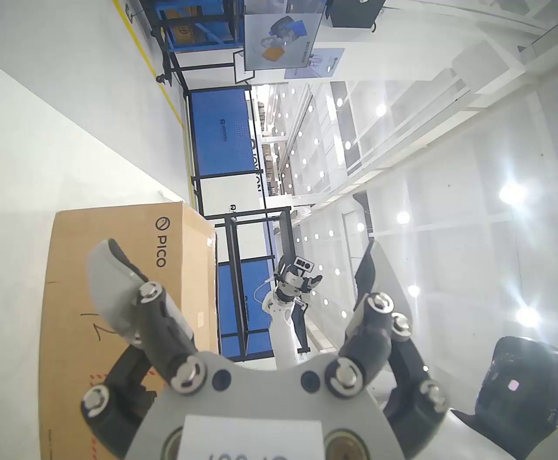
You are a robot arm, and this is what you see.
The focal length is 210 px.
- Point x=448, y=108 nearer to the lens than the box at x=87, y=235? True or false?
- False.
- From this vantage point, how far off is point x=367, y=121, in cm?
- 512.9 centimeters.
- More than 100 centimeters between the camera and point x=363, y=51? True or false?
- True.
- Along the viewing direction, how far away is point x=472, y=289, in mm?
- 3525 millimeters.
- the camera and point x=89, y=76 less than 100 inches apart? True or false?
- True.
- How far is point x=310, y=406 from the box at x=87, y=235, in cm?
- 30.1 centimeters.
